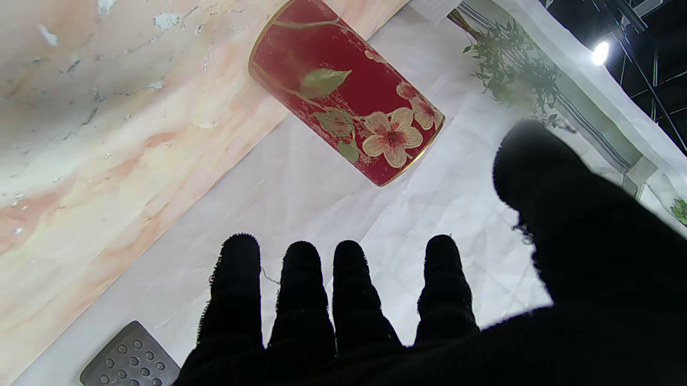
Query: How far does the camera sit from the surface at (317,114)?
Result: It's about 26.7 cm away.
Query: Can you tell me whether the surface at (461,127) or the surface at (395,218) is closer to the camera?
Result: The surface at (395,218) is in front.
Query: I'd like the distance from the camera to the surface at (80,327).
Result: I'd say 35.4 cm.
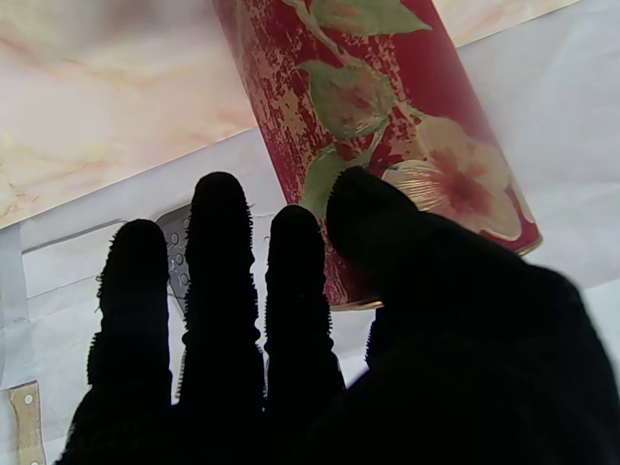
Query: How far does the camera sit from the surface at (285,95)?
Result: It's about 13.0 cm away.
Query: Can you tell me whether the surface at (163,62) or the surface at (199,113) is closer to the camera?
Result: The surface at (163,62) is in front.
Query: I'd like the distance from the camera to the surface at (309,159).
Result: I'd say 12.5 cm.
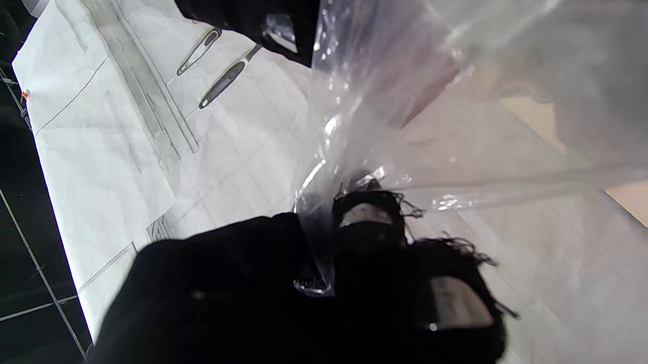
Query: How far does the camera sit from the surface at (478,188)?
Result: It's about 41.2 cm away.
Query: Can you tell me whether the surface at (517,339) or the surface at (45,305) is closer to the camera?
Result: The surface at (517,339) is in front.
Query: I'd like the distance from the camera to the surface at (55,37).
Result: I'd say 73.2 cm.
